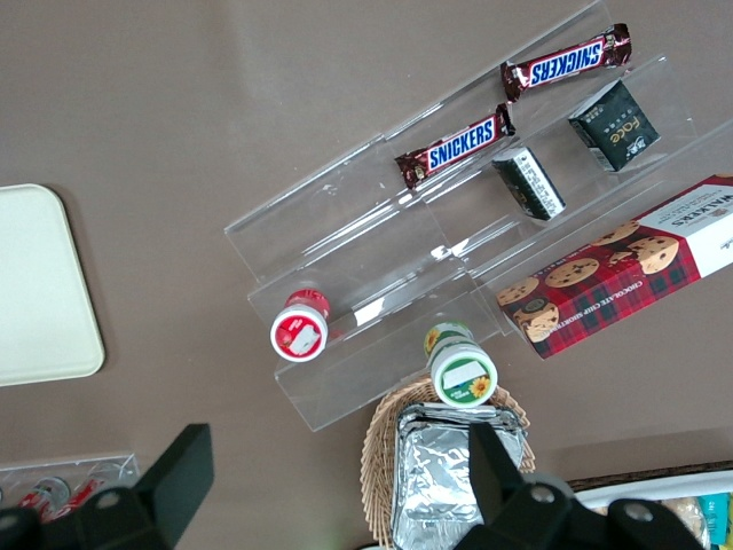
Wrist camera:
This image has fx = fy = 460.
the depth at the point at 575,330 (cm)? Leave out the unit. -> 37.6
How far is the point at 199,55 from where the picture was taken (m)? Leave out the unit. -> 0.516
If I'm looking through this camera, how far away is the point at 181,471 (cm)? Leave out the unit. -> 12.0
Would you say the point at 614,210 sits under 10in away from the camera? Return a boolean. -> False
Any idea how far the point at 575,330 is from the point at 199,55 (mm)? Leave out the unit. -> 487
